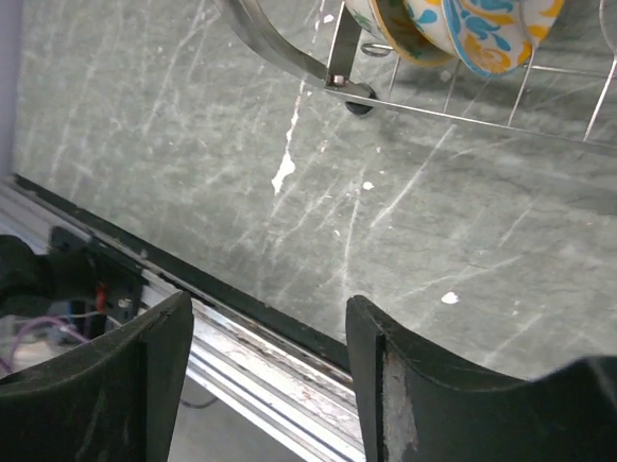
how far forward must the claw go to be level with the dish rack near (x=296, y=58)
15.4 cm
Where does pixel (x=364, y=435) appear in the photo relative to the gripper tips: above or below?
below
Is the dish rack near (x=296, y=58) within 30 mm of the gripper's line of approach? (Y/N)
Y
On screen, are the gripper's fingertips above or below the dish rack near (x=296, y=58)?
below
